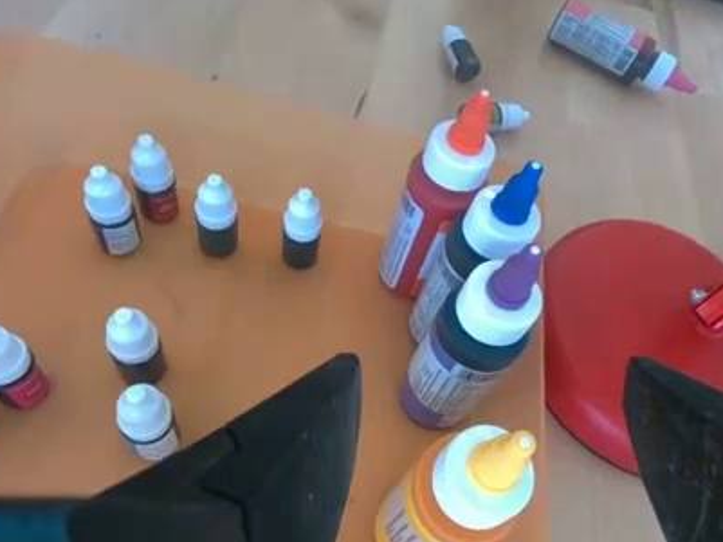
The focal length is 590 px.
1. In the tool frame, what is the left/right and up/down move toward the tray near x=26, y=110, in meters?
Left: 0.205 m, up: 0.039 m
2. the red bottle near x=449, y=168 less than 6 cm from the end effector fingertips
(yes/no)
No
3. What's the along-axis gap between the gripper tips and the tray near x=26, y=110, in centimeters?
19.2 cm
